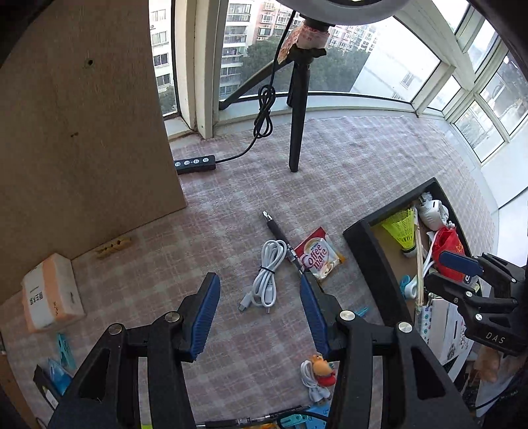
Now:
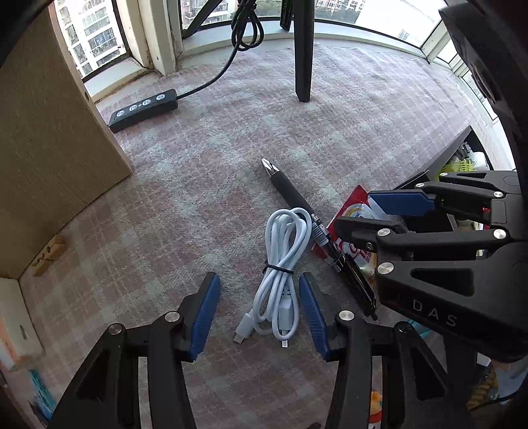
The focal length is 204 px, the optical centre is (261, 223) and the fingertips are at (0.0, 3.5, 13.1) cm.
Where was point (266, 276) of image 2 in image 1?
[260, 272]
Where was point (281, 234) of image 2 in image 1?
[270, 252]
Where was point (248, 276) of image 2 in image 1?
[251, 271]
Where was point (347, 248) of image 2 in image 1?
[306, 262]
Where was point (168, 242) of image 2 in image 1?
[208, 248]
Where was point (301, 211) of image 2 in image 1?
[281, 242]
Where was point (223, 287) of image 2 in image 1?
[236, 275]
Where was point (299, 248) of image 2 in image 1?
[279, 260]
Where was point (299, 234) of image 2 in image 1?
[279, 253]
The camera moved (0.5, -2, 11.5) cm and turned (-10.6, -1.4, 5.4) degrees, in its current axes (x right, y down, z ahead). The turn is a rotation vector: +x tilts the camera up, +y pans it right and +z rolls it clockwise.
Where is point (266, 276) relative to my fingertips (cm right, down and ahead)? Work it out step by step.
Same point in image 1: (260, 272)
Lens distortion: small
Corrected for the turn = (260, 272) rotated by (10.6, 1.4, -5.4) degrees = (268, 233)
Shift in y = 233 - 276 = -43 px
Pixels from centre = 233 - 223 = 10 px
Depth = (focal length · move down - pixels from centre · move ahead) / shift = (204 · (-2) - 10 · 11.5) / (-43) = (-408 - 115) / (-43) = -523 / (-43) = 12.2 cm
Right of the camera = (x - centre x) · depth / focal length = (266 - 261) · 12.2 / 204 = 0.3 cm
Down from the camera = (y - centre y) · depth / focal length = (276 - 223) · 12.2 / 204 = 3.2 cm
From the fingertips = (right, down, depth) - fingertips = (0.3, 3.2, 12.2) - (0.0, 3.5, 13.1) = (0.3, -0.3, -0.9) cm
If I closed now, would that point be between the fingertips? yes
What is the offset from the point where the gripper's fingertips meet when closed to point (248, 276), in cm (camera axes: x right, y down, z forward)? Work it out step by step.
Same point in image 1: (251, 271)
Lens distortion: small
Corrected for the turn = (251, 271) rotated by (10.6, 1.4, -5.4) degrees = (259, 233)
Shift in y = 233 - 276 = -43 px
Pixels from centre = 233 - 223 = 10 px
Depth = (focal length · move down - pixels from centre · move ahead) / shift = (204 · (-2) - 10 · 11.5) / (-43) = (-408 - 115) / (-43) = -523 / (-43) = 12.2 cm
Right of the camera = (x - centre x) · depth / focal length = (248 - 261) · 12.2 / 204 = -0.8 cm
Down from the camera = (y - centre y) · depth / focal length = (276 - 223) · 12.2 / 204 = 3.2 cm
From the fingertips = (right, down, depth) - fingertips = (-0.8, 3.2, 12.2) - (0.0, 3.5, 13.1) = (-0.8, -0.3, -0.9) cm
If I closed now, would that point be between the fingertips? yes
